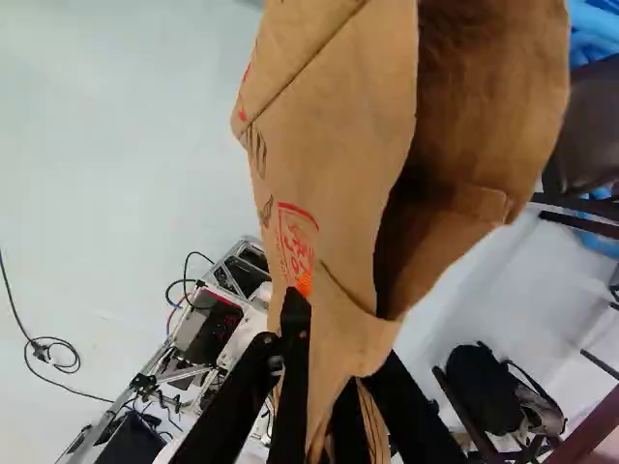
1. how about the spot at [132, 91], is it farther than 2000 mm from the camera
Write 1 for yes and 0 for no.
0
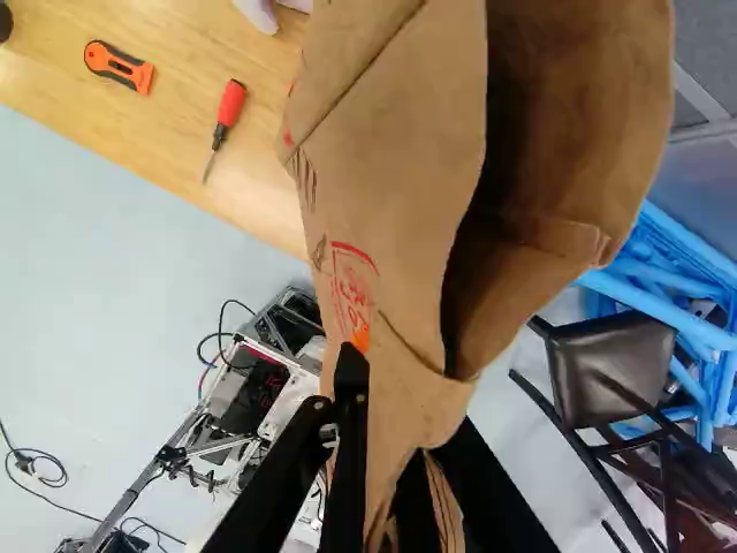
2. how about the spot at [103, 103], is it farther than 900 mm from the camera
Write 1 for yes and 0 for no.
0
